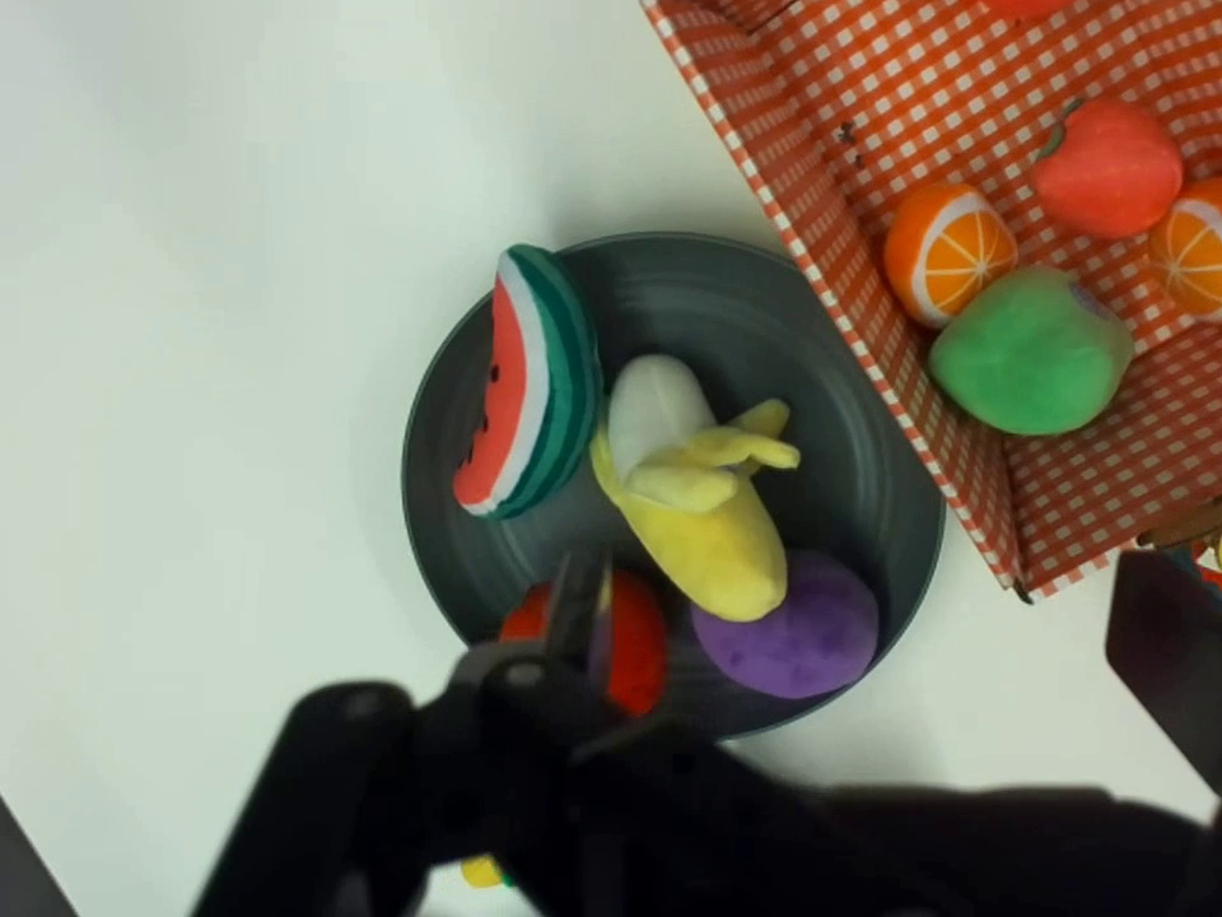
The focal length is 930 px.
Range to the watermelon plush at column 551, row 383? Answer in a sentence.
Measured from the camera, the watermelon plush at column 551, row 383 is 37.7 centimetres away.

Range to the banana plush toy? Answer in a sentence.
Measured from the camera, the banana plush toy is 36.0 centimetres away.

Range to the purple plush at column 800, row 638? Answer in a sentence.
Measured from the camera, the purple plush at column 800, row 638 is 40.9 centimetres away.

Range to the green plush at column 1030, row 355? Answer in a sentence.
Measured from the camera, the green plush at column 1030, row 355 is 34.4 centimetres away.

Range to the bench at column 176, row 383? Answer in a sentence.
Measured from the camera, the bench is 48.5 centimetres away.

